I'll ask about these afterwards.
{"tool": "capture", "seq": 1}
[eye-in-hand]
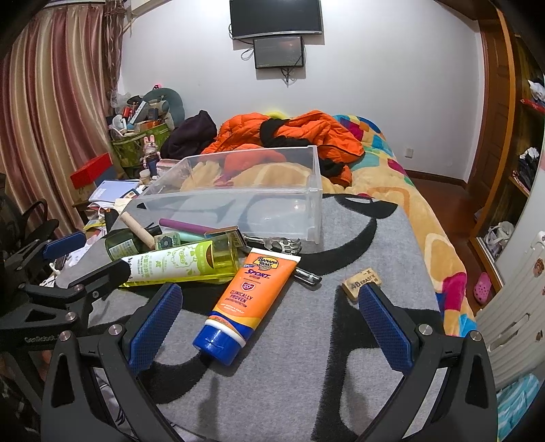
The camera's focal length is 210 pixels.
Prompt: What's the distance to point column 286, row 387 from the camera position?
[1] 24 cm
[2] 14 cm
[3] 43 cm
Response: 2

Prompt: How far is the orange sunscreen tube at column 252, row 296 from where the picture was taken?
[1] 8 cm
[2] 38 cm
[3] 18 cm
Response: 3

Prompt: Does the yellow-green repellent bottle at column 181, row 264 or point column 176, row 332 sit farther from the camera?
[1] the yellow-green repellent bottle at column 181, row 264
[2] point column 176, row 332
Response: 1

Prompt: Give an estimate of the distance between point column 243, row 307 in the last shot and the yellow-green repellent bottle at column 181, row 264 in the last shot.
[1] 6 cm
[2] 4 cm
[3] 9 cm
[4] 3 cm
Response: 3

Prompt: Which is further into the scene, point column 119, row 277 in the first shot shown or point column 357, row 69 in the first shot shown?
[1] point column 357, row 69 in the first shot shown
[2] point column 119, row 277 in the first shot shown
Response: 1

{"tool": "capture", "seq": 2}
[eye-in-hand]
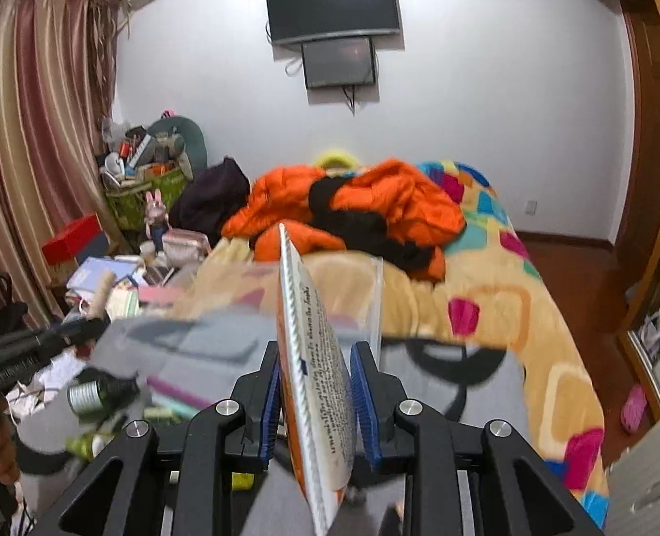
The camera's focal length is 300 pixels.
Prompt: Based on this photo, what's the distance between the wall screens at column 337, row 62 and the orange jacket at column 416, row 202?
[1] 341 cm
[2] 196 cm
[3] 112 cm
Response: 3

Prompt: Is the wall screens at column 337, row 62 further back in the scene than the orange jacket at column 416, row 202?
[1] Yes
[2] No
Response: 1

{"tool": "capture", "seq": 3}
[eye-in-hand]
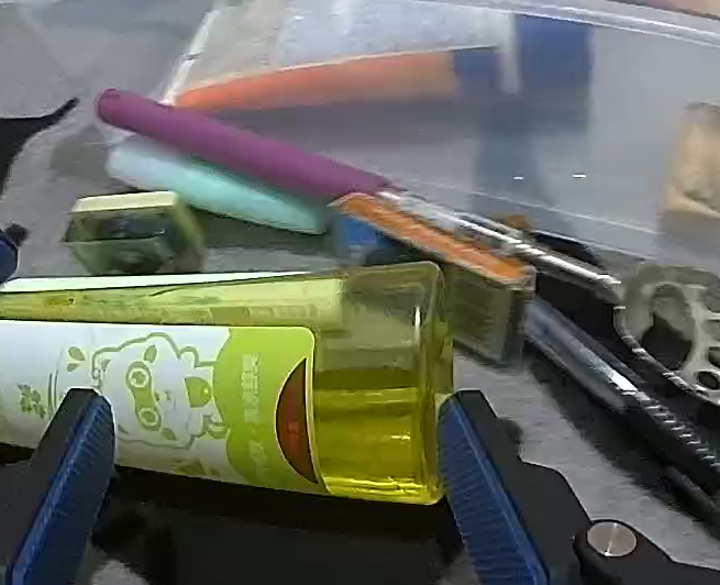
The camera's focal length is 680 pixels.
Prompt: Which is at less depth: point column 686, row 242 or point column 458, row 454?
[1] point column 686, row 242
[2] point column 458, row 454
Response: 2

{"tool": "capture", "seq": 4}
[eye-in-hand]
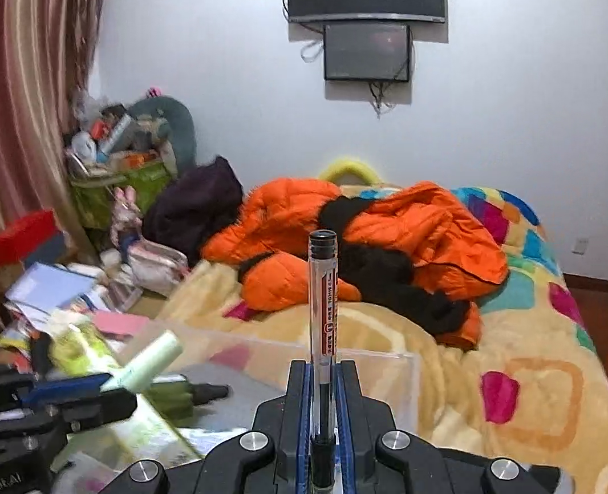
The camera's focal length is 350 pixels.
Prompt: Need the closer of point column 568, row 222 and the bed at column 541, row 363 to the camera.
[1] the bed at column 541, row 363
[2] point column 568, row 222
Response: 1

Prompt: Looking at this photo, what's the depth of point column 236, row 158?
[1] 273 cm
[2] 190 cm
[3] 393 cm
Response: 2

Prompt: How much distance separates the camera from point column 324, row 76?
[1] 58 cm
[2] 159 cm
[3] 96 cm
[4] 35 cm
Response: 2

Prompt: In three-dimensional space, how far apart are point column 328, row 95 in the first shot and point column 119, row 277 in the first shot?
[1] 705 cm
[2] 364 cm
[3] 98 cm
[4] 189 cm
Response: 4

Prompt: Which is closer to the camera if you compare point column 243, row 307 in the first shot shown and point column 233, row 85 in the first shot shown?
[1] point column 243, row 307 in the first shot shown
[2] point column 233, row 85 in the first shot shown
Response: 1

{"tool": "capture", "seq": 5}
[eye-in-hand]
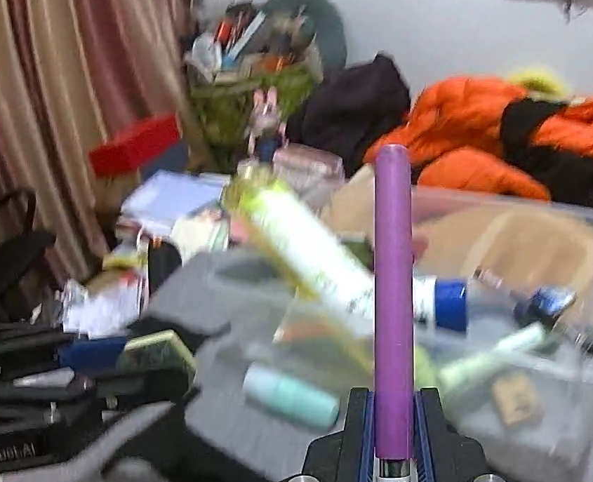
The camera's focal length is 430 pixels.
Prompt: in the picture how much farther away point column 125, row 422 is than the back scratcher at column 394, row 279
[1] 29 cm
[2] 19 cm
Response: 2

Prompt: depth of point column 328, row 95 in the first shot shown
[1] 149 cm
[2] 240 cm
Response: 1

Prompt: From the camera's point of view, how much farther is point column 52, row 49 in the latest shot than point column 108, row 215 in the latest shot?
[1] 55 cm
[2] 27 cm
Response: 2

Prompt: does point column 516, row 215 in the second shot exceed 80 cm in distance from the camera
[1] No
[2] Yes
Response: 2

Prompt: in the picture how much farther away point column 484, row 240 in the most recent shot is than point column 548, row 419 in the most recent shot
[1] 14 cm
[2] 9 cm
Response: 1

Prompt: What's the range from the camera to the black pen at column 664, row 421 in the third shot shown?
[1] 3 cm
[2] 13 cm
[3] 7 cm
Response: 2

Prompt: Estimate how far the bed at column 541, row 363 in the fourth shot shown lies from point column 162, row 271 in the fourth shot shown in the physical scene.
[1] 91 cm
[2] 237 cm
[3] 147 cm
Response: 1

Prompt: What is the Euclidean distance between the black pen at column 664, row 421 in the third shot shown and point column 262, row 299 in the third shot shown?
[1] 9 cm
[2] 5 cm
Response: 1

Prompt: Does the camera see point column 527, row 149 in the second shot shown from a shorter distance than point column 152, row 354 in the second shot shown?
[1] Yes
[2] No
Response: 2

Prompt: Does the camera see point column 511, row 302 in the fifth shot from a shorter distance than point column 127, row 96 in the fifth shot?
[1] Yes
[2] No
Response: 1

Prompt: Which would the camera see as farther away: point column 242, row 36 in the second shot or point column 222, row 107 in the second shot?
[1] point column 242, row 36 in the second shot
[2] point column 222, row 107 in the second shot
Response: 2

